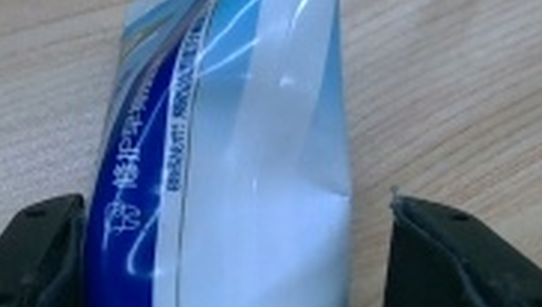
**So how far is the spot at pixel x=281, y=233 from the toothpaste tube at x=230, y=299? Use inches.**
0.5 inches.

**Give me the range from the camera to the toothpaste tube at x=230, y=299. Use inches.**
3.5 inches.

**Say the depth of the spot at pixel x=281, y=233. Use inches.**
3.8 inches.

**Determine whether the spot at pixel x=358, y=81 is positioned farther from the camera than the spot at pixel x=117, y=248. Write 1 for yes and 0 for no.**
1

